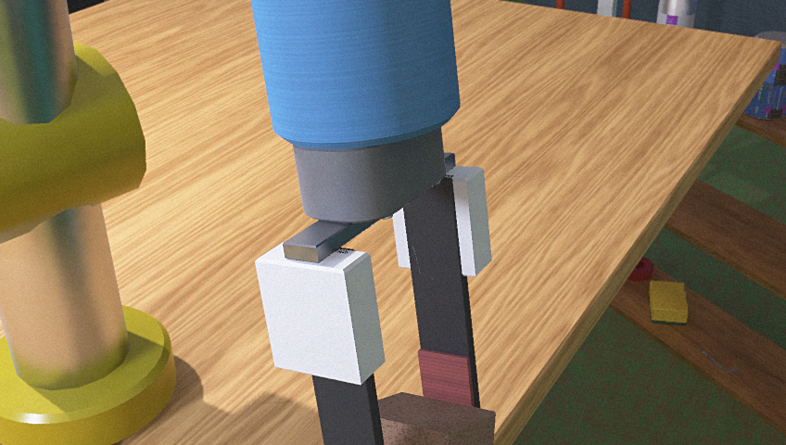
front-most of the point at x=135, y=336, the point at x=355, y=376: point at x=355, y=376
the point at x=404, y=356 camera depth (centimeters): 66.3
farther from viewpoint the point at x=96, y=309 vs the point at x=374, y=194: point at x=96, y=309
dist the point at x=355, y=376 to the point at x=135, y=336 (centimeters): 37.2
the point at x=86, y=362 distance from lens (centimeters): 58.3
